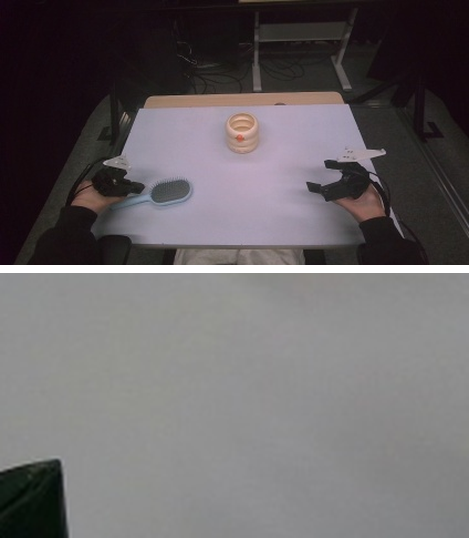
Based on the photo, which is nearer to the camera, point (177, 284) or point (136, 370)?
point (136, 370)

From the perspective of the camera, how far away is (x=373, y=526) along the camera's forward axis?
0.602ft

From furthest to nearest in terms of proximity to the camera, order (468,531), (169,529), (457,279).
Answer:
(457,279), (169,529), (468,531)

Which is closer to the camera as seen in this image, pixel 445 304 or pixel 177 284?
pixel 445 304

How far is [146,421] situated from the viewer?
0.781 ft

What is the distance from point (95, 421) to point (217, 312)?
0.08 meters

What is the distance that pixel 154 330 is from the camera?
27.7 centimetres

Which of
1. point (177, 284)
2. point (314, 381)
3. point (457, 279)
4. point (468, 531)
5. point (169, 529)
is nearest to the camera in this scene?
point (468, 531)

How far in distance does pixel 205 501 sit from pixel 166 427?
42 millimetres

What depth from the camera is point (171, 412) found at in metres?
0.24

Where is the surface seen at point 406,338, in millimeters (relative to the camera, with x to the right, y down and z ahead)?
(76, -30, 239)

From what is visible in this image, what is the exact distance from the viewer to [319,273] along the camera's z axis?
28.0cm

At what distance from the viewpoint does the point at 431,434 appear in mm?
203

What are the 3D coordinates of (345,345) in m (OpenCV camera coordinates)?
(0.049, -0.026, 0.244)

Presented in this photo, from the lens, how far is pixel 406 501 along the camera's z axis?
18.7 cm

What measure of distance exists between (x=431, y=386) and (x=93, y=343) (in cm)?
16.2

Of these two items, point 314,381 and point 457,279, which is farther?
point 457,279

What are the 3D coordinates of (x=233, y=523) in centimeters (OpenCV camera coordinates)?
(0.0, 4.2, 19.6)

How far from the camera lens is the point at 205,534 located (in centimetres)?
19.6

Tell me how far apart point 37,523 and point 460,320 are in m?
0.21

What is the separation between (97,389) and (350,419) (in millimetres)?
115

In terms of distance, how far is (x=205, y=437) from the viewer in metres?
0.23

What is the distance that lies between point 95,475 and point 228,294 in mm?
115
